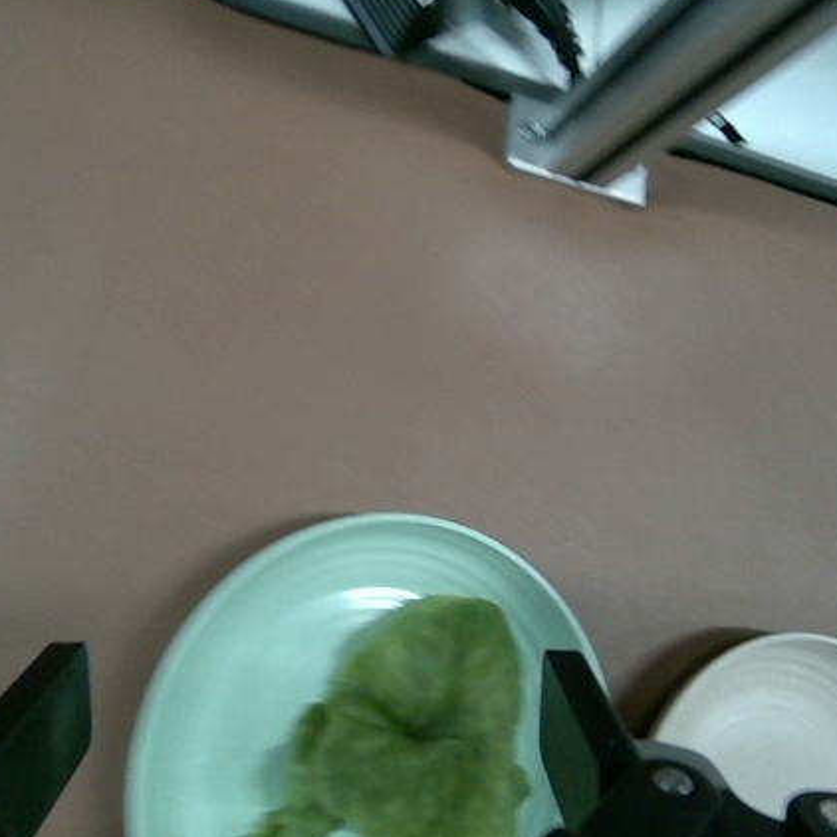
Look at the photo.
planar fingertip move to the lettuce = 2.6 cm right / 9.8 cm down.
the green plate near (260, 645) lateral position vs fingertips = 3.2 cm left.
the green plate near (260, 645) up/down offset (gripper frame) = 5.1 cm down.
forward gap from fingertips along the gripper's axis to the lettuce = 13.4 cm.
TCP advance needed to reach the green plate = 14.0 cm.
